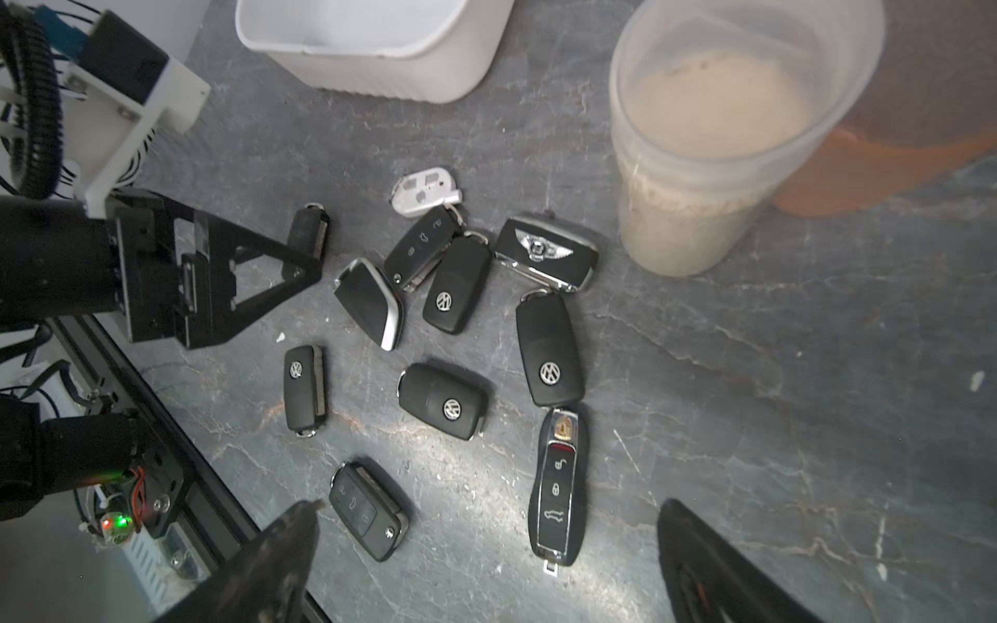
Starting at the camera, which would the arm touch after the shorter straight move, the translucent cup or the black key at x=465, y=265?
The translucent cup.
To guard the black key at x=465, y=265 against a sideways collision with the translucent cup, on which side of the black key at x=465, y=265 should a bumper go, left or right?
Right.
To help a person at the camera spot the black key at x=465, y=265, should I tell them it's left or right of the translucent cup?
Left.
